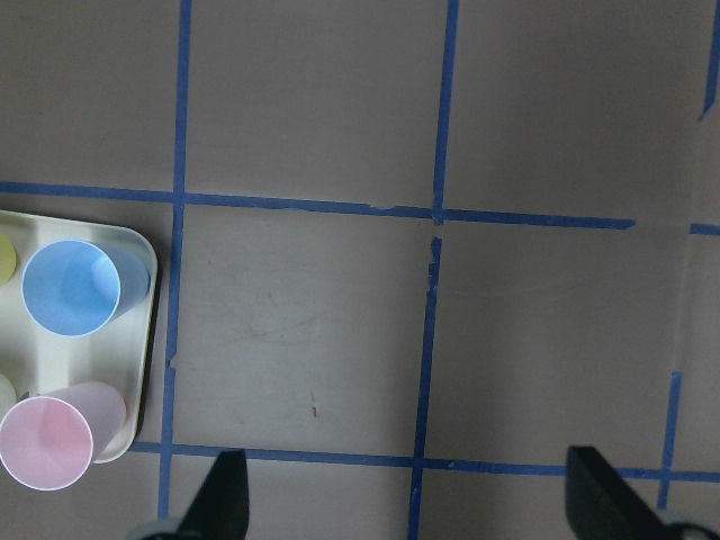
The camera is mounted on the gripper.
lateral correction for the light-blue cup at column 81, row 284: left
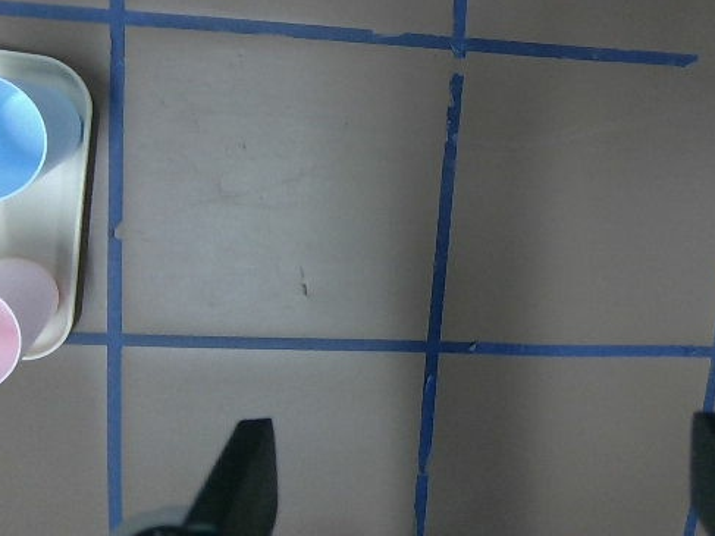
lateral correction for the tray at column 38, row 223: left
